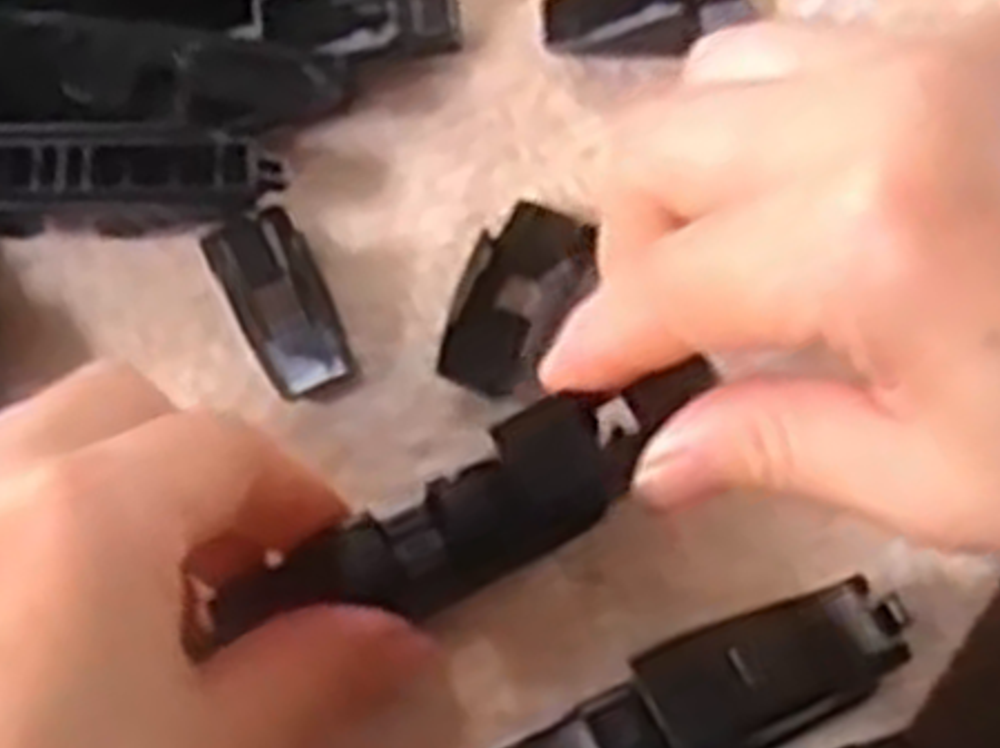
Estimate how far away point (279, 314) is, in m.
0.332
